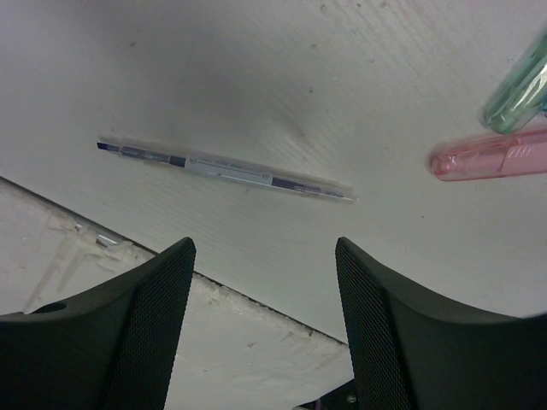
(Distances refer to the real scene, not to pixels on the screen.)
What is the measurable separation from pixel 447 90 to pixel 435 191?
64 mm

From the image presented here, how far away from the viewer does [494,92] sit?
0.17 metres

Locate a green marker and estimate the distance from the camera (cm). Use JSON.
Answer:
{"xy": [517, 90], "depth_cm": 16.5}

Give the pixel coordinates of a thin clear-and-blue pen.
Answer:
(226,169)

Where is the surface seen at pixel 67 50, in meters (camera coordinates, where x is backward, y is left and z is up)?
(-0.147, 0.095, 0.070)

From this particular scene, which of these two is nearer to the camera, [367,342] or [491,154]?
[367,342]

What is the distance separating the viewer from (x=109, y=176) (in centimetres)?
18.6

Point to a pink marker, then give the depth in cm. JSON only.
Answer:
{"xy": [491, 155], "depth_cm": 18.4}

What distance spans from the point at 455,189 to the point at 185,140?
0.545ft

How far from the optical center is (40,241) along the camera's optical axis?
7.97 inches

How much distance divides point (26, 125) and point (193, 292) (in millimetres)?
141

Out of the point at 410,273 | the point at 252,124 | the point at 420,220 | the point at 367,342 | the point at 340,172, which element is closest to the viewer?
the point at 367,342

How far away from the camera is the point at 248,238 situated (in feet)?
0.72

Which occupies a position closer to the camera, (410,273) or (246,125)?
(246,125)

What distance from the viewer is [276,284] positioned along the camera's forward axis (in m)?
0.25

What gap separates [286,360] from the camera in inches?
11.88

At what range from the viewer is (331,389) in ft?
1.13

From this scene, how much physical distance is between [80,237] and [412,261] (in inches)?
8.91

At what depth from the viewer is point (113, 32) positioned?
14.4 centimetres

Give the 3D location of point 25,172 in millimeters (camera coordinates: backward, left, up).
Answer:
(-180, 139, 19)
